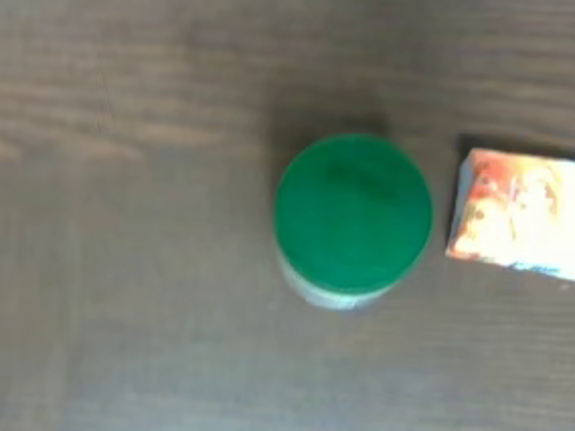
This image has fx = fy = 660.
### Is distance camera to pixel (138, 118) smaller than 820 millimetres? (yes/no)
yes

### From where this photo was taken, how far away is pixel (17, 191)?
around 363 millimetres

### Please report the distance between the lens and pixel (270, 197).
around 362 millimetres

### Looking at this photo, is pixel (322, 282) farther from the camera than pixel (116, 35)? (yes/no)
no

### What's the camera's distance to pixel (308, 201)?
around 275 millimetres

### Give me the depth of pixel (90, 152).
around 368 millimetres

